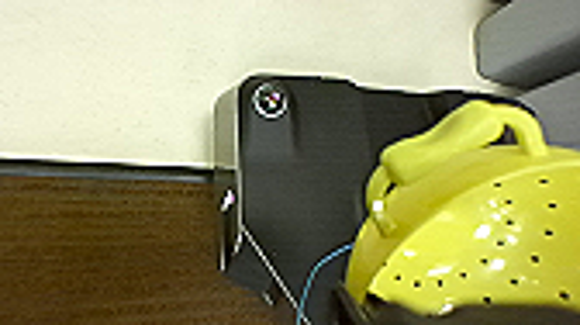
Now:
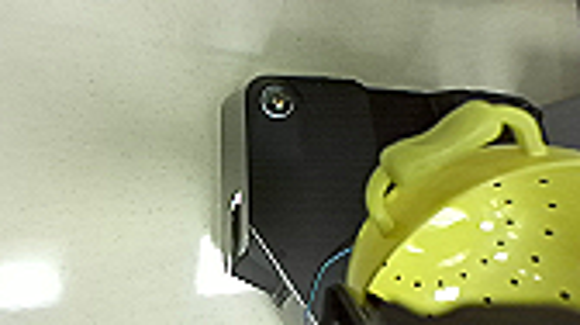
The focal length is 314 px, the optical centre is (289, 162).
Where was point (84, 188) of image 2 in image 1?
[83, 77]
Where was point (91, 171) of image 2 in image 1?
[91, 63]
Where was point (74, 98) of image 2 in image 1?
[82, 0]
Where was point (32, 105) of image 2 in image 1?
[43, 0]
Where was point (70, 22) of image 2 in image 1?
out of view
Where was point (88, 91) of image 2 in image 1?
out of view
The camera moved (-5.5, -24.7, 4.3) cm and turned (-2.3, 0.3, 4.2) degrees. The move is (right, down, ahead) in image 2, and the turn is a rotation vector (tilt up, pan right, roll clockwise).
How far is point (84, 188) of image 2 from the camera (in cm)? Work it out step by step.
In image 1: (83, 77)
Lens distortion: small
Corrected for the turn = (83, 77) rotated by (2.3, -0.3, -4.2) degrees = (72, 79)
Parallax in y = 79 − 188 = -109 px
Pixels from centre = 79 − 162 = -83 px
Depth = (focal length × move down − pixels from centre × move ahead) / parallax = (314 × (-24.7) − (-83) × 4.3) / (-109) = (-7755.8 − (-356.9)) / (-109) = -7398.9 / (-109) = 67.9 cm
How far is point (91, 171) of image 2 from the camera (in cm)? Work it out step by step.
In image 1: (91, 63)
Lens distortion: small
Corrected for the turn = (91, 63) rotated by (2.3, -0.3, -4.2) degrees = (79, 64)
Parallax in y = 64 − 171 = -107 px
Pixels from centre = 64 − 162 = -98 px
Depth = (focal length × move down − pixels from centre × move ahead) / parallax = (314 × (-24.7) − (-98) × 4.3) / (-107) = (-7755.8 − (-421.4)) / (-107) = -7334.4 / (-107) = 68.5 cm
